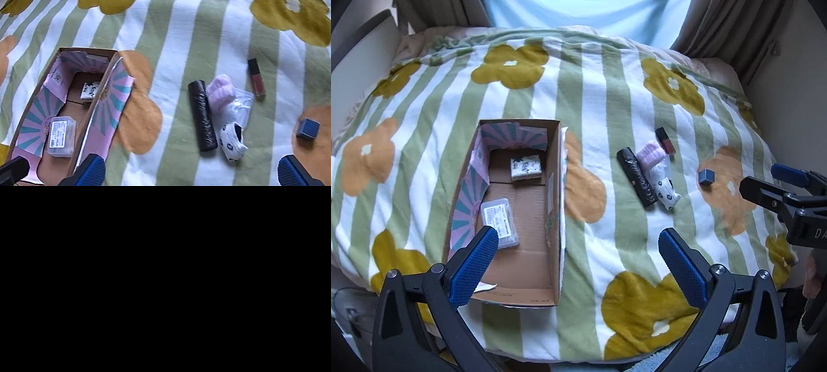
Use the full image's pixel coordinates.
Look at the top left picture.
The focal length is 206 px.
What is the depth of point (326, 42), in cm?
44.0
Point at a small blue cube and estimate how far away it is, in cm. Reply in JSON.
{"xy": [308, 129], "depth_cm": 36.9}
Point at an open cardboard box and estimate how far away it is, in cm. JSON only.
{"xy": [32, 100], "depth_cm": 34.7}
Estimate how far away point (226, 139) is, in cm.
37.1
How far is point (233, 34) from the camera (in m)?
0.47
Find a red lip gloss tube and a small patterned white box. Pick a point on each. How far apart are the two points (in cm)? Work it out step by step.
Red lip gloss tube: pixel (256, 77), depth ~ 43.1 cm
Small patterned white box: pixel (89, 90), depth ~ 43.7 cm
Offset in the image plane ~ 37.8 cm
Depth offset = 43.7 - 43.1 = 0.6 cm
Distance = sqrt(offset in the image plane**2 + depth offset**2) = sqrt(37.8**2 + 0.6**2) = 37.8 cm
